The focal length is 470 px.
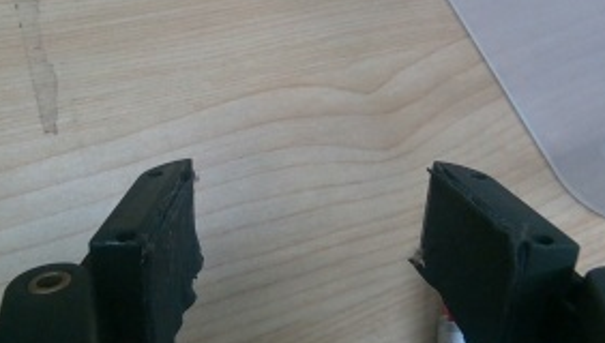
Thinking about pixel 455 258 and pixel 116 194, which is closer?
pixel 455 258

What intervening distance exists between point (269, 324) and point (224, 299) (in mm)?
17

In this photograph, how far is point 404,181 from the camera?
0.582ft

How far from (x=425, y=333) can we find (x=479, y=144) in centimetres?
7.7

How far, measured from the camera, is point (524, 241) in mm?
76

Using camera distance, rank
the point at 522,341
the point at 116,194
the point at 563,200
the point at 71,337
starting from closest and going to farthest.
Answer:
the point at 71,337 → the point at 522,341 → the point at 116,194 → the point at 563,200

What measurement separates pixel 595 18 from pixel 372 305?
0.17m

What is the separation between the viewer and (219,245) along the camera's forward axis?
158mm

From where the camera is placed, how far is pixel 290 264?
0.522 feet

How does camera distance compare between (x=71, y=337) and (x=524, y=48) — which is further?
(x=524, y=48)

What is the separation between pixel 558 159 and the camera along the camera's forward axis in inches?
7.45

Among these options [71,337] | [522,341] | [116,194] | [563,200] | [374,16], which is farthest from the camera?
[374,16]

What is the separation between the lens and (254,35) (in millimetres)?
196

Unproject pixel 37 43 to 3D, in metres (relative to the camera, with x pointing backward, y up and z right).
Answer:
(-0.181, 0.052, -0.107)

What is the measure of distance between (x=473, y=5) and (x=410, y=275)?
0.423 ft

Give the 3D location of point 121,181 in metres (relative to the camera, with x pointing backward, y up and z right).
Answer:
(-0.163, -0.003, -0.065)

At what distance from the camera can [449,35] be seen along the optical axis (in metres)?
0.21

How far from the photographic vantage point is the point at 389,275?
0.533 feet

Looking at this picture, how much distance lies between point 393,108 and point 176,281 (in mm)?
128

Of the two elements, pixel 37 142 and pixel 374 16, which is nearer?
pixel 37 142

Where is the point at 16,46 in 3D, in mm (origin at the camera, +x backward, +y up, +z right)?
(-179, 51, -115)

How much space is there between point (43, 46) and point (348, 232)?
0.14 meters

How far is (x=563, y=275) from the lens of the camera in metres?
0.08
